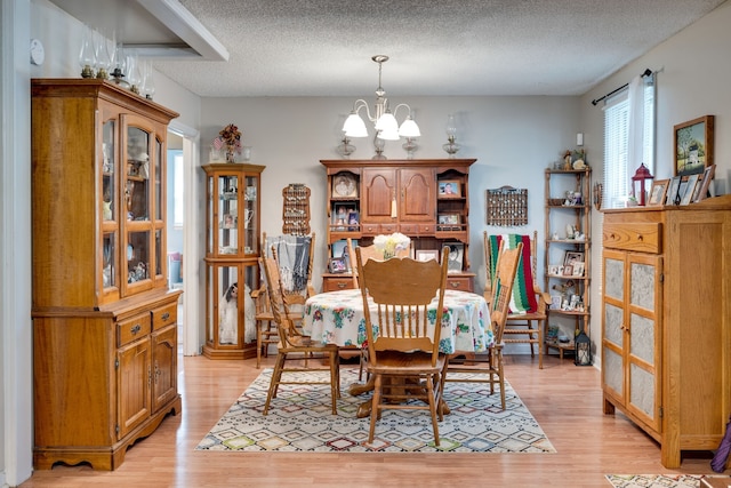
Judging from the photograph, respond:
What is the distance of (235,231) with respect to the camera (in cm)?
621

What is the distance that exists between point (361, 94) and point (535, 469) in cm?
415

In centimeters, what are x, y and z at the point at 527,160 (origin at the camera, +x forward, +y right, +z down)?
(631, 163, -84)

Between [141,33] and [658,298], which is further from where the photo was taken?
[141,33]

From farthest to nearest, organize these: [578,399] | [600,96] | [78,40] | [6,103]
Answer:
1. [600,96]
2. [578,399]
3. [78,40]
4. [6,103]

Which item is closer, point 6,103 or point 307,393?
point 6,103

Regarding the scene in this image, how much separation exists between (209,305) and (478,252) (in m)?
2.76

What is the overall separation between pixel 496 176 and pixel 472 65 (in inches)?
60.5

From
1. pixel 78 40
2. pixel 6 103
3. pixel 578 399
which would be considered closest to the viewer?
pixel 6 103

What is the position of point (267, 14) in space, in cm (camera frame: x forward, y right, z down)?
(383, -60, -141)

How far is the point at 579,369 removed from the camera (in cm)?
562

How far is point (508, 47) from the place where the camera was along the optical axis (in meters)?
4.55

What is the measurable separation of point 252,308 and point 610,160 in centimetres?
363

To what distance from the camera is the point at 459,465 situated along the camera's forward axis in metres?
3.31

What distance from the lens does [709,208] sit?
328cm

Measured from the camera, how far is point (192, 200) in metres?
6.34

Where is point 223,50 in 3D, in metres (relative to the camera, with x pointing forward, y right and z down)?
(4.44, -1.01, -1.37)

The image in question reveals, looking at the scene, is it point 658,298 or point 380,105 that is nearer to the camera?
point 658,298

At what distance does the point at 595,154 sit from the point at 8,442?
17.0 feet

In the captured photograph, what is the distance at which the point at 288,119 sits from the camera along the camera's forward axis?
6422 mm

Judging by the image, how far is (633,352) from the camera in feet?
12.2

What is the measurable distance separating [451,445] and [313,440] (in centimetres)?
81

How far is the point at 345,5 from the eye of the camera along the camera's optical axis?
367 centimetres
